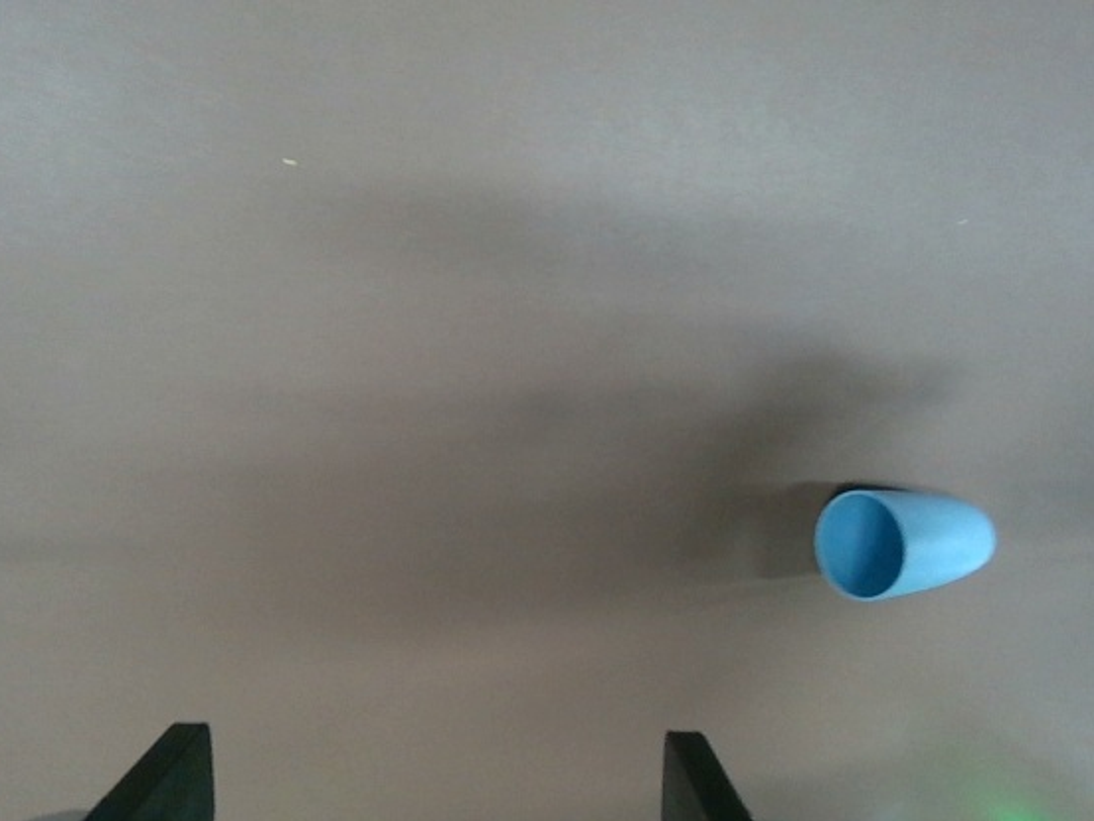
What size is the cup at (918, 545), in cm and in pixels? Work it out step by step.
Physical size ≈ 12.8 cm
Edges: (816, 545), (996, 545)
Apparent size = 996 - 816 = 180 px
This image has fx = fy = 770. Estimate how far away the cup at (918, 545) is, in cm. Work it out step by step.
Distance from the camera = focal length * physical size / apparent size = 770 * 12.8 / 180 = 54.8 cm
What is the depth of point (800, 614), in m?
0.601
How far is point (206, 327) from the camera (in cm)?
40.2
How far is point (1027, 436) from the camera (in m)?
0.599
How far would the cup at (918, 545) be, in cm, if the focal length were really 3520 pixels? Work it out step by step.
Distance from the camera = focal length * physical size / apparent size = 3520 * 12.8 / 180 = 250.3 cm
